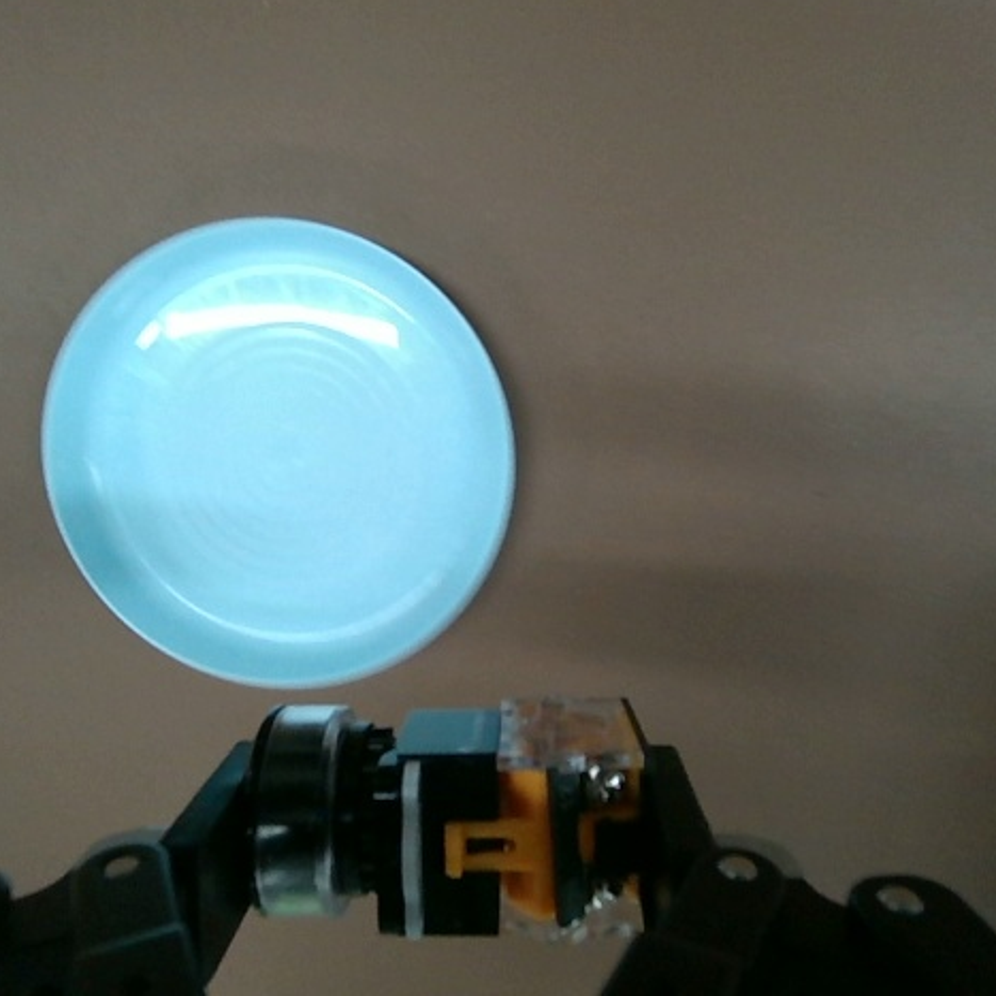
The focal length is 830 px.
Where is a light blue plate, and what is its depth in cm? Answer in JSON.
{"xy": [278, 436], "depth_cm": 33.5}
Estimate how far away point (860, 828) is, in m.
0.37
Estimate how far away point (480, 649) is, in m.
0.35
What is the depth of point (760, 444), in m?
0.34
